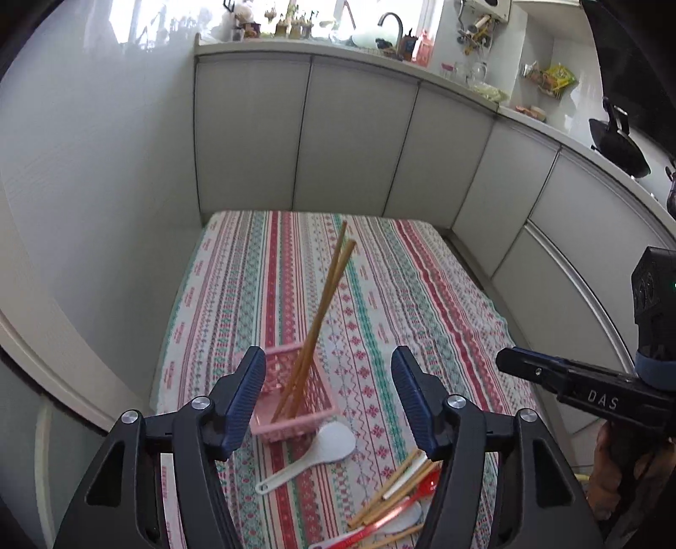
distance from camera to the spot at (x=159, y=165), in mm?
Roughly 537 millimeters
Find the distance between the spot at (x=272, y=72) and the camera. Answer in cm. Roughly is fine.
Roughly 63 centimeters
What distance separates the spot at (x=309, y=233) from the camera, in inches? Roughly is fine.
Roughly 22 inches
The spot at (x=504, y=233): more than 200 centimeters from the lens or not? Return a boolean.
False
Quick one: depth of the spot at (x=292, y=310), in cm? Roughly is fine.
Roughly 41 centimeters
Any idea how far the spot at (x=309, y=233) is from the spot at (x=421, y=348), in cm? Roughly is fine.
Roughly 33 centimeters
